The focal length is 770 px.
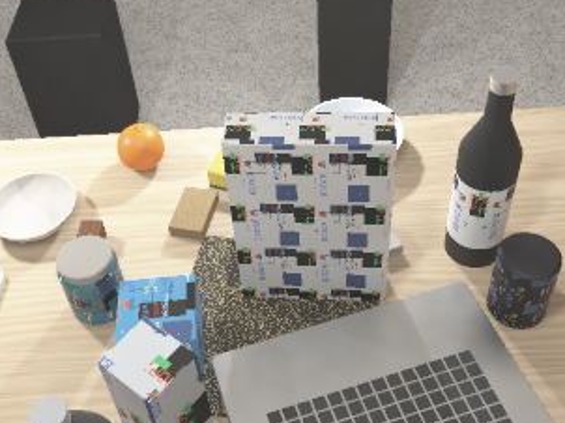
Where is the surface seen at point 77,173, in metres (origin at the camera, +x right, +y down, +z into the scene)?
(-0.335, -0.063, 1.245)

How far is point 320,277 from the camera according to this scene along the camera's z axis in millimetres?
1017

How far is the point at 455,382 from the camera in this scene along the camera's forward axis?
37.33 inches

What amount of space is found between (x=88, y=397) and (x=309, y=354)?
283mm

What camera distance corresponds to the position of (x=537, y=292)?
95.0 cm

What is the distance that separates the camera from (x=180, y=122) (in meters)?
2.462

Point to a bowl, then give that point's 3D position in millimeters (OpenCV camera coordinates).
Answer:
(30, 206), at (-395, -7, 1193)

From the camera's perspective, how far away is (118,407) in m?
0.819

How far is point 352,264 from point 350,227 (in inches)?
2.85

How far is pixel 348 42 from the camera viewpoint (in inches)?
88.53

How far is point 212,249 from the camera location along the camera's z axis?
44.07 inches

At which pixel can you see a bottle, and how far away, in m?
[485, 178], 0.953 m

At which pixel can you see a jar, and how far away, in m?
[90,279], 0.971 m

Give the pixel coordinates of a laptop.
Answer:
(388,420)

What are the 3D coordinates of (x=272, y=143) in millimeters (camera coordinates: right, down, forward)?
(-11, -75, 846)

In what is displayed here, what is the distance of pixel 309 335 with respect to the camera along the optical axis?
1001mm
